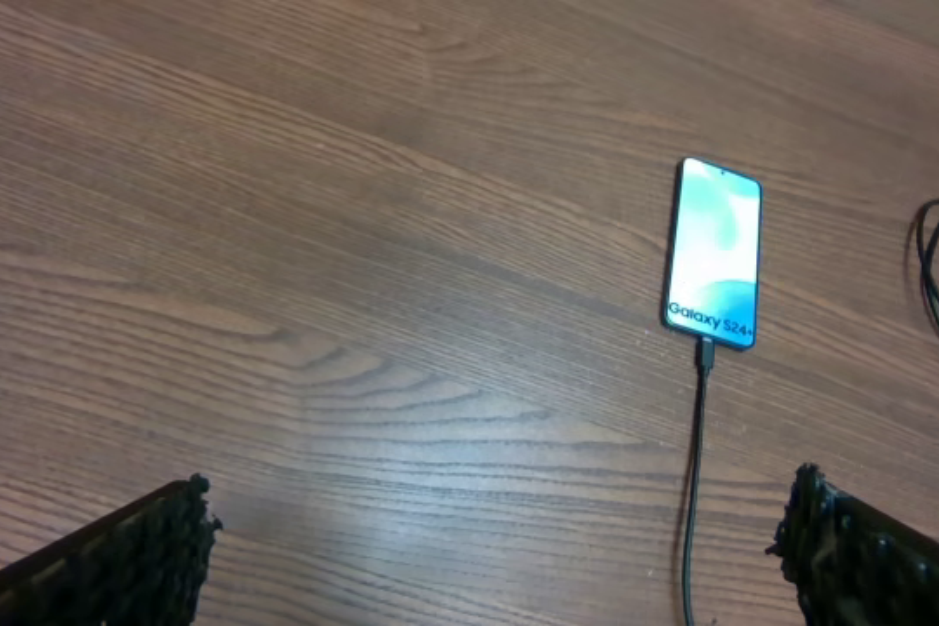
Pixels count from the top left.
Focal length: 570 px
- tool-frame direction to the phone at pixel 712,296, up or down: down
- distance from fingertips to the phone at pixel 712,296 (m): 0.382
